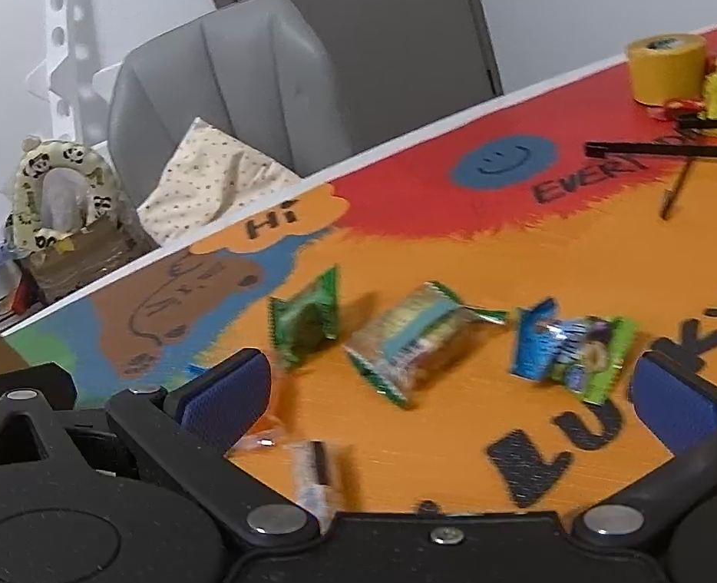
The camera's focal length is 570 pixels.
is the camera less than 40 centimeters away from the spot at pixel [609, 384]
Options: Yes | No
Yes
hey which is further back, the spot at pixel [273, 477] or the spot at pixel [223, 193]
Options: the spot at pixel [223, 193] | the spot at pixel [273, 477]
the spot at pixel [223, 193]
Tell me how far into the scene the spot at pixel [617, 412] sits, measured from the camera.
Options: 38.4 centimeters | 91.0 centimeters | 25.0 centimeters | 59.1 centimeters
25.0 centimeters
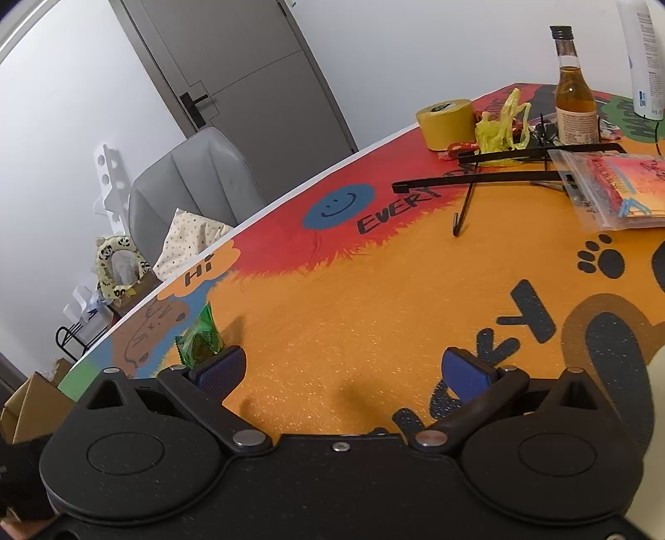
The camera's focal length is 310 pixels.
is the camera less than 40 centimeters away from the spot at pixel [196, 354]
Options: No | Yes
Yes
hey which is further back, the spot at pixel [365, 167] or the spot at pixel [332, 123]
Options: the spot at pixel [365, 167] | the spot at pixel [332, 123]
the spot at pixel [332, 123]
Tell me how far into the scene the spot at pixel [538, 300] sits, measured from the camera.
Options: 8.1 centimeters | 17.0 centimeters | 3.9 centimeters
17.0 centimeters
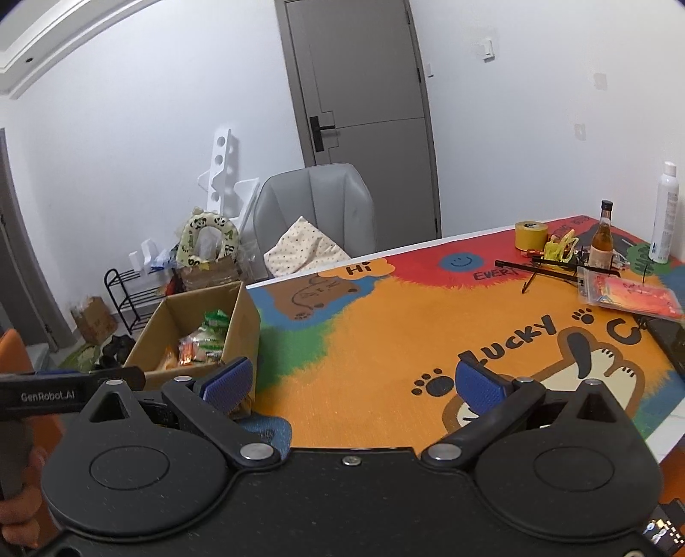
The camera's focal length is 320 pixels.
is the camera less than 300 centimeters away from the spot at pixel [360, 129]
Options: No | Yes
Yes
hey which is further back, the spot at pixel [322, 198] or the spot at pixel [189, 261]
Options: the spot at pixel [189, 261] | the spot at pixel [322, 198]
the spot at pixel [189, 261]
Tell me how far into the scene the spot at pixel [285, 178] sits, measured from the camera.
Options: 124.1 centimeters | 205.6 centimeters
124.1 centimeters
